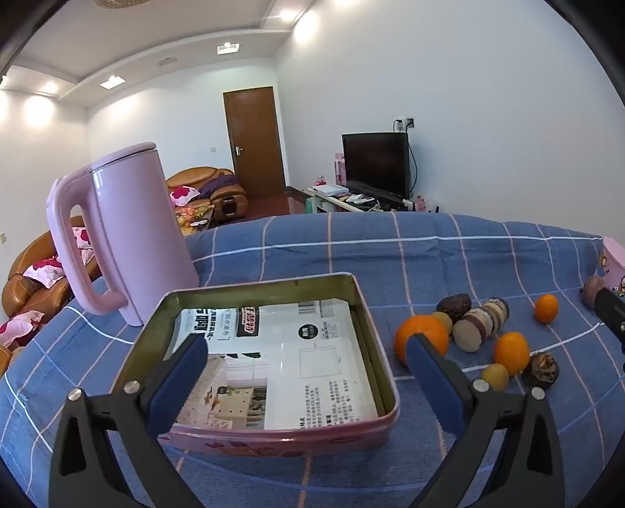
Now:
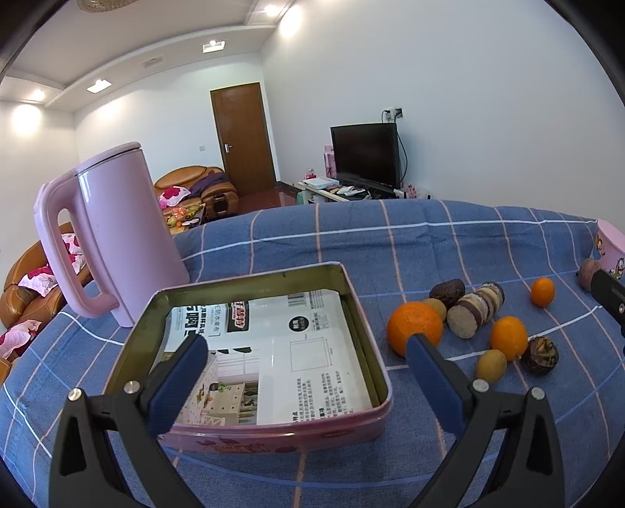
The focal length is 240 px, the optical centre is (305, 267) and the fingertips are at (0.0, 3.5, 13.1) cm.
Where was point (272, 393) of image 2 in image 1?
[280, 399]
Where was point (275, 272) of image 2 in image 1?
[287, 280]
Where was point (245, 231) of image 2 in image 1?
[257, 237]
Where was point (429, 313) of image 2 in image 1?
[436, 326]
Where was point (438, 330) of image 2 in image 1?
[444, 343]
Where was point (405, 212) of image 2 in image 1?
[415, 225]
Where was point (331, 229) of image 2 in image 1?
[343, 239]
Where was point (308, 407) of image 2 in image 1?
[316, 414]
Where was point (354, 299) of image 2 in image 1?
[364, 310]
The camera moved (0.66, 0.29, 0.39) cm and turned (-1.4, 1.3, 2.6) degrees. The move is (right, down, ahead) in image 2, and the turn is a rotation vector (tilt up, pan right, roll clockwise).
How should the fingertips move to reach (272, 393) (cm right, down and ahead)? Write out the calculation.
Match in image 1: (280, 399)
Lens distortion: too large to triangulate
Depth by eye ~ 16.2 cm
Right of the camera ~ -2.5 cm
Down from the camera ~ 9.5 cm
Offset = (right, down, depth) - fingertips = (-2.5, 9.5, 16.2) - (0.0, 3.5, 13.1) = (-2.5, 6.0, 3.1) cm
Is that point where the fingertips would close? no
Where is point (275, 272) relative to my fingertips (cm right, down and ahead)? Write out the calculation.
Match in image 1: (287, 280)
Lens distortion: small
With the camera's turn undone = (287, 280) rotated by (1.4, -1.3, -2.6) degrees = (282, 275)
Shift in x = 282 - 275 = 7 px, too small to triangulate
Depth by eye ~ 22.6 cm
Right of the camera = (x - centre x) * depth / focal length = (275 - 305) * 22.6 / 240 = -2.8 cm
Down from the camera = (y - centre y) * depth / focal length = (272 - 267) * 22.6 / 240 = 0.5 cm
Offset = (right, down, depth) - fingertips = (-2.8, 0.5, 22.6) - (0.0, 3.5, 13.1) = (-2.8, -3.0, 9.5) cm
Is that point where the fingertips would close? no
